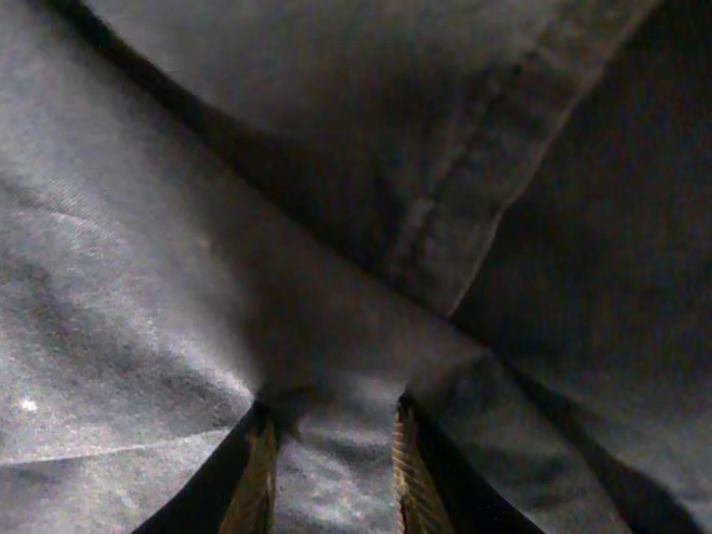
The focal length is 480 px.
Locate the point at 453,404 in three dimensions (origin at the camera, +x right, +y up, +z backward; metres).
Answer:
(0.018, -0.026, -0.093)

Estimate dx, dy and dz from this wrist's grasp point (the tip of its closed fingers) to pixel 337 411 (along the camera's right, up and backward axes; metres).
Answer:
(0.002, 0.007, 0.003)

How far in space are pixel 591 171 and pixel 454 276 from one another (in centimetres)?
2.7

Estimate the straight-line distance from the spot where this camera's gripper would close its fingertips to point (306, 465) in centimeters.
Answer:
1.0

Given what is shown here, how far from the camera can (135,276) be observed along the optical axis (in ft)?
0.285

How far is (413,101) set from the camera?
0.241 ft

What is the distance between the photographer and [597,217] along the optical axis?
0.259ft

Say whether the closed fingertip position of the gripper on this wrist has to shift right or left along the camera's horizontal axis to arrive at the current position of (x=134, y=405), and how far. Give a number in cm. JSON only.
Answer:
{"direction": "left", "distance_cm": 4.0}

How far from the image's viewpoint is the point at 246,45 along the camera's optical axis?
7.2 centimetres

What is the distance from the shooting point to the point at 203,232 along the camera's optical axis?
8.2cm

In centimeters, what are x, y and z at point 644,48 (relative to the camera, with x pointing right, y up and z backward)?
(4.0, 3.0, -6.8)

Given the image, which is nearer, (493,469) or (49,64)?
(49,64)

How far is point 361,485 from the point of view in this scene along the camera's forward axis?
10.2cm

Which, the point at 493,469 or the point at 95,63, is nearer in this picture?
the point at 95,63

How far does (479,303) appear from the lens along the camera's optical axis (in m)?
0.086

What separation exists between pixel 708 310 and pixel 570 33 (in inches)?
2.04

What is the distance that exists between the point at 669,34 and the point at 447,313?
2.04 inches

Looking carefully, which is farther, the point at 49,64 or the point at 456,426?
the point at 456,426

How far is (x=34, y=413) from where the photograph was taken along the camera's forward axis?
0.098 metres

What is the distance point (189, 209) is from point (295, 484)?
2.44 inches

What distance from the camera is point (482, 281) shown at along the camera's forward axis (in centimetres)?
8.4

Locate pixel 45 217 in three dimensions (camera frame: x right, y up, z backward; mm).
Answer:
(-57, 9, -85)
